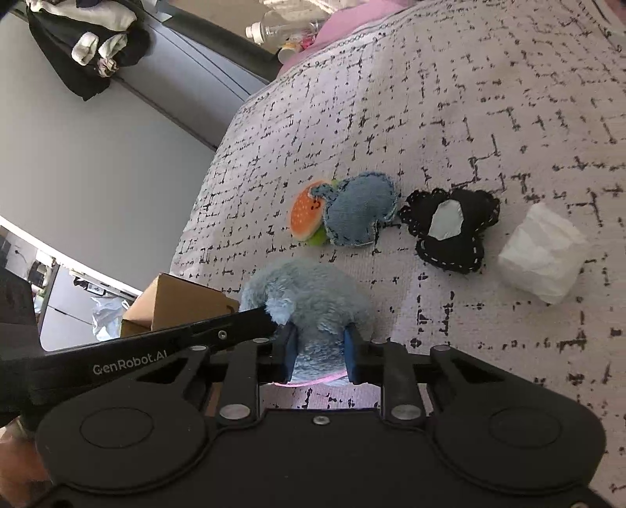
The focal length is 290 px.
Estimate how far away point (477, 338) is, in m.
0.143
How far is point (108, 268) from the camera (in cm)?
109.7
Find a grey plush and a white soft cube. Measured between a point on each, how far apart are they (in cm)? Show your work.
Grey plush: at (364, 201), depth ≈ 21.5 cm
White soft cube: at (542, 258), depth ≈ 11.1 cm
Difference across the image ≈ 8.5 cm
Depth difference = 21.5 - 11.1 = 10.4 cm
Distance = √(difference across the image² + depth difference²) = √(8.5² + 10.4²) = 13.4 cm
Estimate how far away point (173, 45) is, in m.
0.928
